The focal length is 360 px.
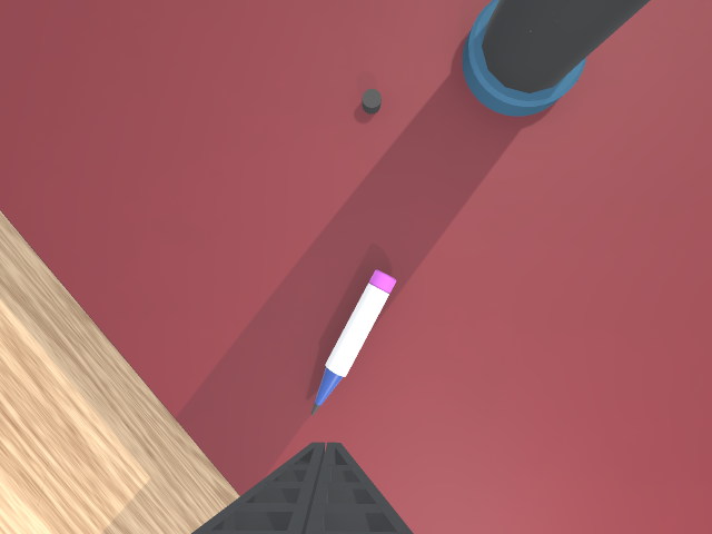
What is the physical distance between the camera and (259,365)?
0.29 m

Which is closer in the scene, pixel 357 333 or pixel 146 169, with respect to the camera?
pixel 357 333

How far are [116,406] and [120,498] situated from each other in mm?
140

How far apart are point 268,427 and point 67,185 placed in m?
0.26

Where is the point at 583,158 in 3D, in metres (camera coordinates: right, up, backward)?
(0.183, 0.087, -0.288)

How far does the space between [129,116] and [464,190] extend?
0.28 meters

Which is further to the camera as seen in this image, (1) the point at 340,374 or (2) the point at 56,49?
(2) the point at 56,49

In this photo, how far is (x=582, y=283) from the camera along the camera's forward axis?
0.943 feet

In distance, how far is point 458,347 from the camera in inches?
11.33

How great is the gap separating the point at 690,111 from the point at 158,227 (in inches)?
17.23

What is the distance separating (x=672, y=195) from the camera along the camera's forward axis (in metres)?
0.29

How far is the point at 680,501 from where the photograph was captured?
286 mm

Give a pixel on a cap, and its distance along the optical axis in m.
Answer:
[372,101], 0.278 m

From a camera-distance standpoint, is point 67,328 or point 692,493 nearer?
point 692,493

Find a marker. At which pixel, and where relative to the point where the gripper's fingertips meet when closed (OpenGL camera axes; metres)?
(354, 334), offset (0.008, 0.009, -0.153)

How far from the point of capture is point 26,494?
374 mm

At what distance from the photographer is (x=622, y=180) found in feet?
0.94

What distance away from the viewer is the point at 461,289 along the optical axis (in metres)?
0.29

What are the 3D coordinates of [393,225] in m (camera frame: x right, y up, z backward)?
(0.030, 0.034, -0.289)
